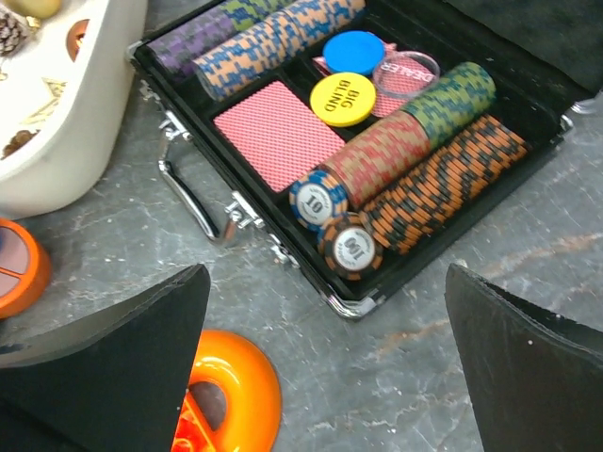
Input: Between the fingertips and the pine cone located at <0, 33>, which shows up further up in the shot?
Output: the pine cone located at <0, 33>
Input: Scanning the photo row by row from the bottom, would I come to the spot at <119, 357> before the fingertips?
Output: yes
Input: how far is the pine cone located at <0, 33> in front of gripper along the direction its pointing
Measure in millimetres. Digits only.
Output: 298
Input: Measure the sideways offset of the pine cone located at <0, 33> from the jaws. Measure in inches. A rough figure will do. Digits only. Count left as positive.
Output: +12
